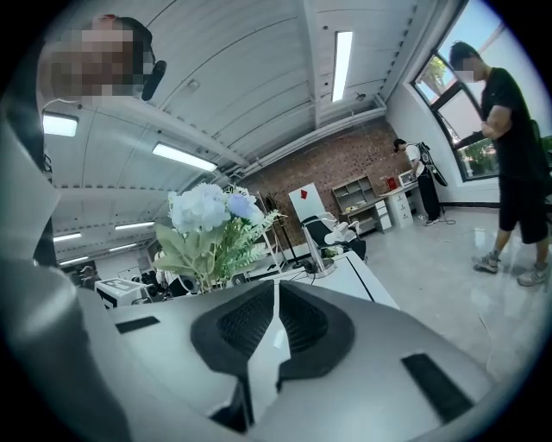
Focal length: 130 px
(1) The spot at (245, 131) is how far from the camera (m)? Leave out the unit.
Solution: 2.16
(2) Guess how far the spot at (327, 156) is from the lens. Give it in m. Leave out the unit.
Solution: 2.76
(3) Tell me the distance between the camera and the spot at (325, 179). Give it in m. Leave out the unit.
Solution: 2.82
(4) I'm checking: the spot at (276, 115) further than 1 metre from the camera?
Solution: yes
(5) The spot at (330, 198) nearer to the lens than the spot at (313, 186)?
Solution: no
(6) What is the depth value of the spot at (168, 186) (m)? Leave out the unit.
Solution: 2.53
